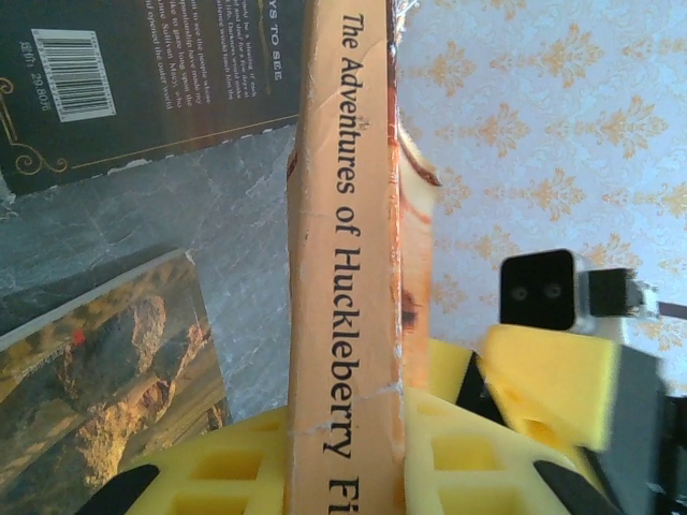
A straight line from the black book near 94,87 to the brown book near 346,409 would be 165 mm long.
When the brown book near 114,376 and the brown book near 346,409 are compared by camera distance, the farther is the brown book near 114,376.
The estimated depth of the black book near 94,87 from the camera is 163 mm.
